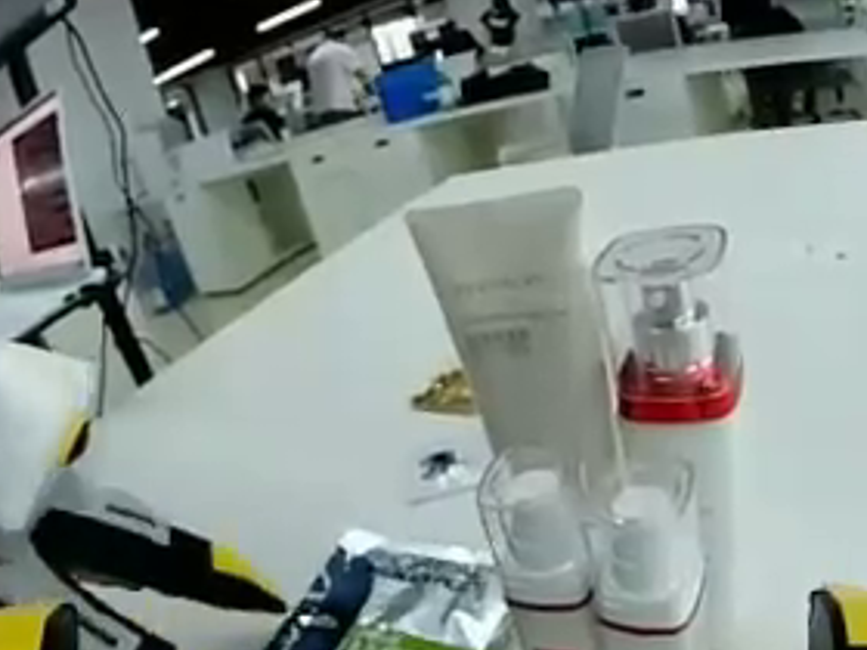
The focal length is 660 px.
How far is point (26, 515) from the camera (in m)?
0.190
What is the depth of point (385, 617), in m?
0.296
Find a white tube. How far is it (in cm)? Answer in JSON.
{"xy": [500, 258], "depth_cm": 20.5}
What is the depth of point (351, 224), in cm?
310.3
